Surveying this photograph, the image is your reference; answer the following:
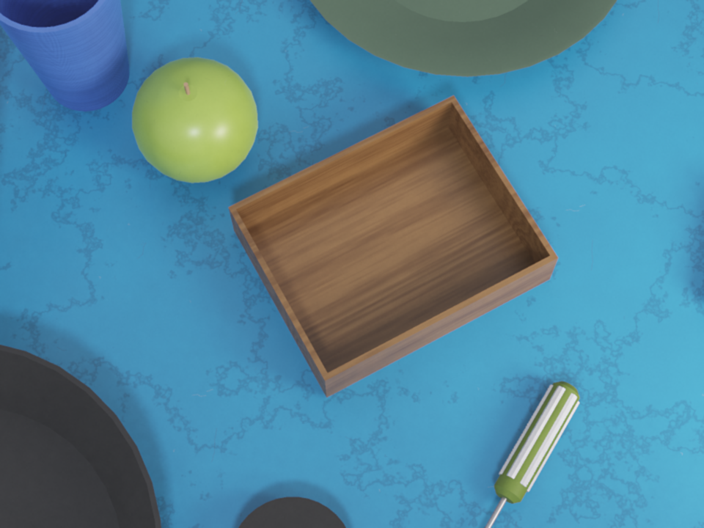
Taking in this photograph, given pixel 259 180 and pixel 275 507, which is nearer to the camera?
pixel 275 507

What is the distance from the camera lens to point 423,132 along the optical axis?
0.786 meters

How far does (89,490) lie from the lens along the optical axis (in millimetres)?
721

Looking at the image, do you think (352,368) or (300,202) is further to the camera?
(300,202)

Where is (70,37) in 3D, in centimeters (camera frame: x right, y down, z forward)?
(-15.2, -12.3, 70.8)

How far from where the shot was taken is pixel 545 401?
0.726 m

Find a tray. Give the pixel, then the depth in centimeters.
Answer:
(391, 244), 77.2 centimeters

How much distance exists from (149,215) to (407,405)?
192mm

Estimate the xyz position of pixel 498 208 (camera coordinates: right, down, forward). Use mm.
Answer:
(87, -33, 779)

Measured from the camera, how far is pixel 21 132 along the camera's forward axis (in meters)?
0.802

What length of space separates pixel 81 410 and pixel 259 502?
0.360 feet

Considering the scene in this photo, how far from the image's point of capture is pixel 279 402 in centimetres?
74.2

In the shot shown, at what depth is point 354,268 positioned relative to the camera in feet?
2.515

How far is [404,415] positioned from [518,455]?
0.068m

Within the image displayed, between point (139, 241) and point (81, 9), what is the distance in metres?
0.148

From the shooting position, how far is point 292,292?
0.761m

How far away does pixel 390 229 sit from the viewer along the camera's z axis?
775 millimetres

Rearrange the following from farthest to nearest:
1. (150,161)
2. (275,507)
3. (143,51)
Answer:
(143,51) → (150,161) → (275,507)
